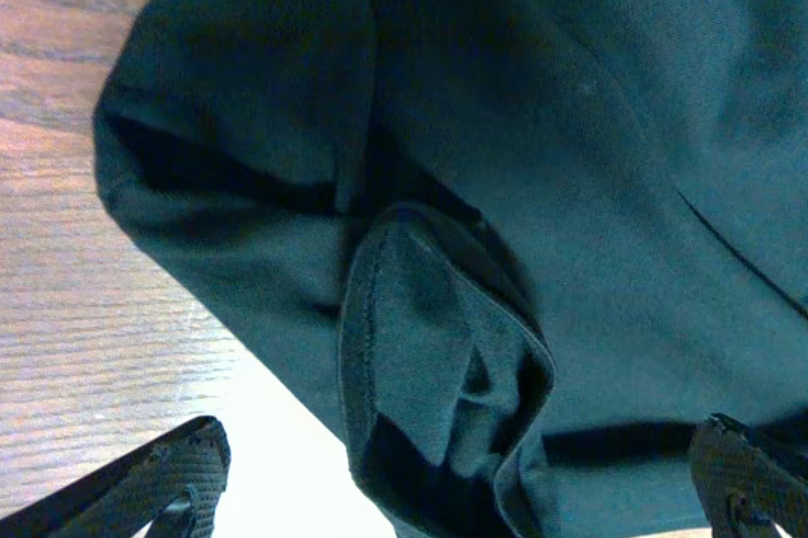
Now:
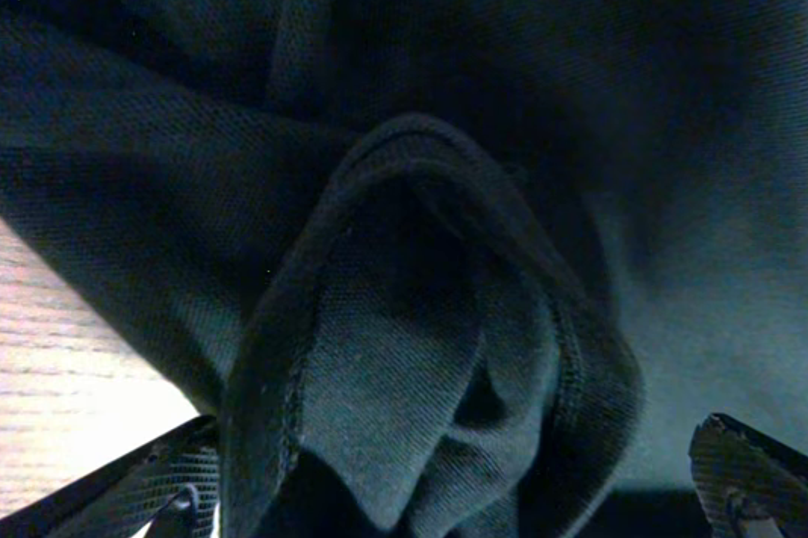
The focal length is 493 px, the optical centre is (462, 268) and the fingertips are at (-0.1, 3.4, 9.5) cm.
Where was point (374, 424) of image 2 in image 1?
[416, 389]
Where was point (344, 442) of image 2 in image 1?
[400, 404]
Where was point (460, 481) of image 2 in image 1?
[477, 426]
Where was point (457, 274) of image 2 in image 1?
[448, 290]
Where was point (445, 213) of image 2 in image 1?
[430, 254]
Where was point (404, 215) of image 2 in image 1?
[407, 256]
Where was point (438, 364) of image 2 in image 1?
[448, 345]
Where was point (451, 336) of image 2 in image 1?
[453, 326]
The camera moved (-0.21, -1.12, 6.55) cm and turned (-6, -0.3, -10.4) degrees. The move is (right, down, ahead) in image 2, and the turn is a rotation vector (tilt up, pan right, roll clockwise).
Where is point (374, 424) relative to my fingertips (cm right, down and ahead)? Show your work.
Same point in image 1: (416, 389)
Lens distortion: small
Corrected for the turn = (416, 389) rotated by (6, 0.3, 10.4) degrees = (403, 326)
Shift in y = 326 − 424 = -98 px
Pixels from centre = 326 − 268 = 58 px
Depth = (focal length × move down − pixels from centre × move ahead) / shift = (493 × (-1.12) − 58 × 6.55) / (-98) = (-552.16 − 379.9) / (-98) = -932.06 / (-98) = 9.5 cm
Right of the camera = (x − centre x) × depth / focal length = (374 − 462) × 9.5 / 493 = -1.7 cm
Down from the camera = (y − centre y) × depth / focal length = (424 − 268) × 9.5 / 493 = 3.0 cm
Offset = (right, down, depth) − fingertips = (-1.7, 3.0, 9.5) − (-0.1, 3.4, 9.5) = (-1.6, -0.4, 0.0) cm
Would the fingertips close on that exact spot? yes
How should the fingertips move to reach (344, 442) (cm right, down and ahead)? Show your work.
Same point in image 1: (400, 404)
Lens distortion: small
Corrected for the turn = (400, 404) rotated by (6, 0.3, 10.4) degrees = (386, 337)
Shift in y = 337 − 442 = -105 px
Pixels from centre = 337 − 268 = 69 px
Depth = (focal length × move down − pixels from centre × move ahead) / shift = (493 × (-1.12) − 69 × 6.55) / (-105) = (-552.16 − 451.95) / (-105) = -1004.11 / (-105) = 9.6 cm
Right of the camera = (x − centre x) × depth / focal length = (344 − 462) × 9.6 / 493 = -2.3 cm
Down from the camera = (y − centre y) × depth / focal length = (442 − 268) × 9.6 / 493 = 3.4 cm
Offset = (right, down, depth) − fingertips = (-2.3, 3.4, 9.6) − (-0.1, 3.4, 9.5) = (-2.2, 0.0, 0.1) cm
Would the fingertips close on that exact spot? maybe
